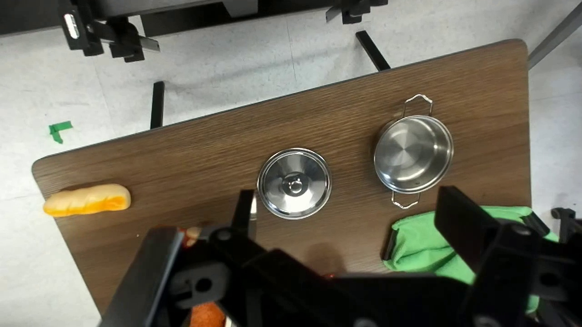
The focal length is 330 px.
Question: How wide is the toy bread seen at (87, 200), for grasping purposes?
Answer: 0.034 m

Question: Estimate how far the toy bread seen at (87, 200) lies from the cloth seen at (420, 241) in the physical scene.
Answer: 0.448 m

